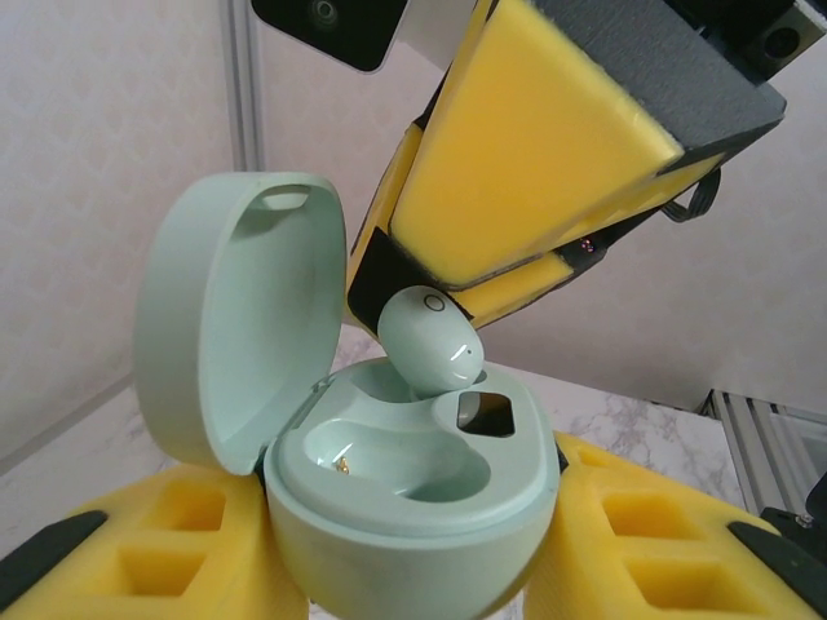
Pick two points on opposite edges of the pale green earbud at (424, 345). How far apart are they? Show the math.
Actual size ~ 1.6 cm
Endpoints: (394, 367), (464, 318)
Apparent size = sqrt((464 - 394)**2 + (367 - 318)**2) = 85 px
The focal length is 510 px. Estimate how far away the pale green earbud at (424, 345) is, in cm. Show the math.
Distance from the camera = focal length * actual size / apparent size = 510 * 1.6 / 85 = 9.6 cm
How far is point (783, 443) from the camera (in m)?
0.618
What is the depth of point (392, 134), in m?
0.707
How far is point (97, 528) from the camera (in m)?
0.060
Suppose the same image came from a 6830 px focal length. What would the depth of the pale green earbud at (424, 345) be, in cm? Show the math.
Distance from the camera = focal length * actual size / apparent size = 6830 * 1.6 / 85 = 128.6 cm
